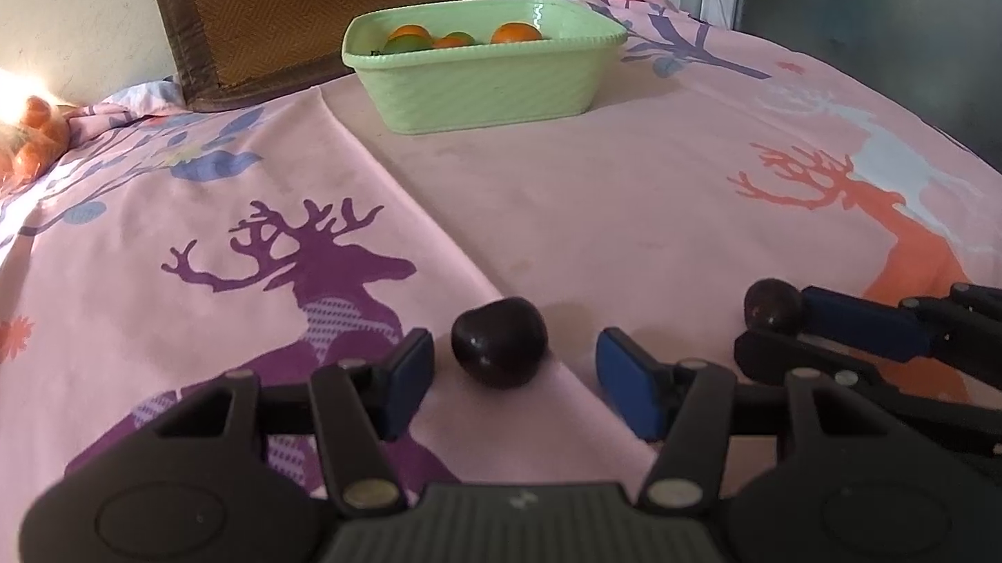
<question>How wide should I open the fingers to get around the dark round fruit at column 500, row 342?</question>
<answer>about 2.7 centimetres</answer>
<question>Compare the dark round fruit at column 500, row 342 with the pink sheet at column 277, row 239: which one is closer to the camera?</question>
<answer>the dark round fruit</answer>
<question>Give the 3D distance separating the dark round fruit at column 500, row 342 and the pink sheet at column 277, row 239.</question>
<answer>about 12.7 centimetres</answer>
